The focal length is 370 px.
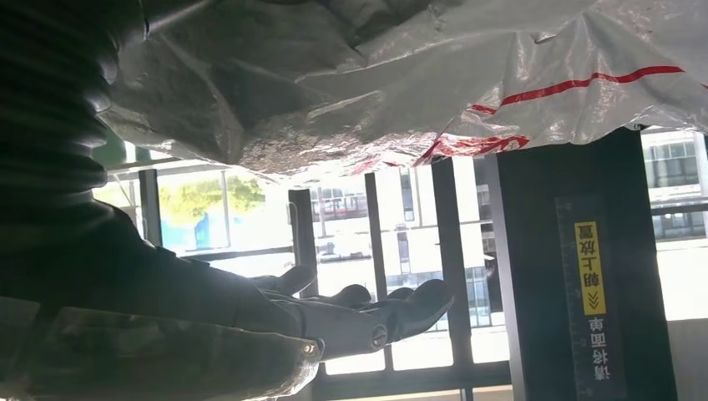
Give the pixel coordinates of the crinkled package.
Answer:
(402,93)

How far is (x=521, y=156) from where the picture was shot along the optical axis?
1.076 feet

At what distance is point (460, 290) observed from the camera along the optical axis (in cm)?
115.3
